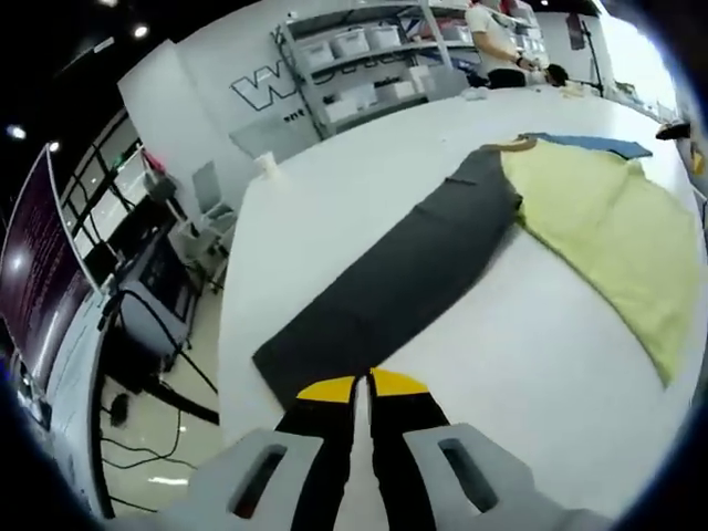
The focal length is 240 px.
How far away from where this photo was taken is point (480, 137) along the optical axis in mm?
405

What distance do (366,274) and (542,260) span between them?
172 millimetres

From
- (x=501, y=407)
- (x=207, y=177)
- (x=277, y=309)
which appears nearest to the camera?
(x=501, y=407)

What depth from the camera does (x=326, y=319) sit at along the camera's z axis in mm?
209

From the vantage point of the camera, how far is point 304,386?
0.166 m

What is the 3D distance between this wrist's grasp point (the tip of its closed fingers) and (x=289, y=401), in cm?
8.5

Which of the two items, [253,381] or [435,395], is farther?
[253,381]

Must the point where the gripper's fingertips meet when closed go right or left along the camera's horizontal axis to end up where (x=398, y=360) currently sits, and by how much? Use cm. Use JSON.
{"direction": "right", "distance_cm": 3.2}

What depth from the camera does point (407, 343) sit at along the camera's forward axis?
0.166 metres

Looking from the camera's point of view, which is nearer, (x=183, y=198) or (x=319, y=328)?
(x=319, y=328)

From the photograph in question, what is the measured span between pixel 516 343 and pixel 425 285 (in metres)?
0.092

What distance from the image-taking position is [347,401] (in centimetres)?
8.2

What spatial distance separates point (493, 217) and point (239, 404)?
31.4 cm

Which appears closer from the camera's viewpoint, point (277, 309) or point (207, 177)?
point (277, 309)

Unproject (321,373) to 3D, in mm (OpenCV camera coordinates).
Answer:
(-29, 85, 170)

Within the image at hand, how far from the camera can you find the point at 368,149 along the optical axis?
55.1 cm

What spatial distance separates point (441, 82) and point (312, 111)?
1366 millimetres

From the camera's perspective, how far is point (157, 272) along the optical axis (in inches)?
54.56

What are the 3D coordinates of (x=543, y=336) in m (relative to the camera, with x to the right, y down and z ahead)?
(0.132, 0.051, 0.123)

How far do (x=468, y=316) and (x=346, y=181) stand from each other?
13.96 inches

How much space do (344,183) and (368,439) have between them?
0.416 metres

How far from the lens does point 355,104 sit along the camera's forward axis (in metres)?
1.919

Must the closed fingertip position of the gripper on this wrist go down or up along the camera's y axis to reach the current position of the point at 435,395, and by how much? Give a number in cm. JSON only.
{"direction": "down", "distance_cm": 3.4}

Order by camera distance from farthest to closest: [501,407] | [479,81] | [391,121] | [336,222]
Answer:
[479,81]
[391,121]
[336,222]
[501,407]

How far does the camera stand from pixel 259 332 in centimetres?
22.9

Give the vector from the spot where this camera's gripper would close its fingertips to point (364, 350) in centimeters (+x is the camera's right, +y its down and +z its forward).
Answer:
(0.7, 1.5, 5.0)

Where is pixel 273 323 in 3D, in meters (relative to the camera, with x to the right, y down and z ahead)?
(-0.089, 0.061, 0.231)
